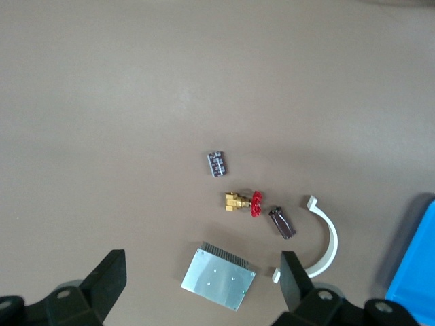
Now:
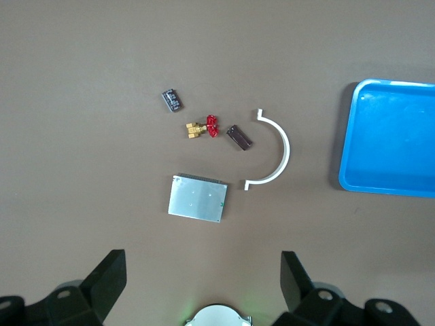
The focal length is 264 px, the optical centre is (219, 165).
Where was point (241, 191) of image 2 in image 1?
[268, 278]
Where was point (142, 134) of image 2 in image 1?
[174, 190]
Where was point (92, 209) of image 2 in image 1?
[96, 255]
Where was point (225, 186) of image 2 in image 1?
[253, 274]
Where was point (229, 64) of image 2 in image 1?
[291, 139]
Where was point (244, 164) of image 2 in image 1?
[279, 251]
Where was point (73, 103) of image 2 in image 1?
[107, 138]
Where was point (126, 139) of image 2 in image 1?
[155, 191]
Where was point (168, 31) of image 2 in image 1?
[233, 88]
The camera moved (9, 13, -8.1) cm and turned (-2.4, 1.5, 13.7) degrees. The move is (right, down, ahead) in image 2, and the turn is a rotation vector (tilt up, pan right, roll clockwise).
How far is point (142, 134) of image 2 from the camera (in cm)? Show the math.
Match in image 1: (174, 190)
Lens distortion: small
With the camera's turn undone = (174, 190) rotated by (2.4, -1.5, -13.7) degrees = (173, 190)
Disparity in y = 190 - 134 = 56 px
Pixels from centre = 190 - 165 = 25 px
Depth = (focal length × move down - pixels from centre × move ahead) / disparity = (264 × 13 - 25 × (-8.1)) / 56 = (3432 - (-202.5)) / 56 = 3634.5 / 56 = 64.9 cm
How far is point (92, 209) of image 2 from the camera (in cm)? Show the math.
Match in image 1: (96, 255)
Lens distortion: small
With the camera's turn undone = (96, 255) rotated by (2.4, -1.5, -13.7) degrees = (113, 271)
Disparity in y = 271 - 209 = 62 px
Pixels from centre = 271 - 165 = 106 px
Depth = (focal length × move down - pixels from centre × move ahead) / disparity = (264 × 13 - 106 × (-8.1)) / 62 = (3432 - (-858.6)) / 62 = 4290.6 / 62 = 69.2 cm
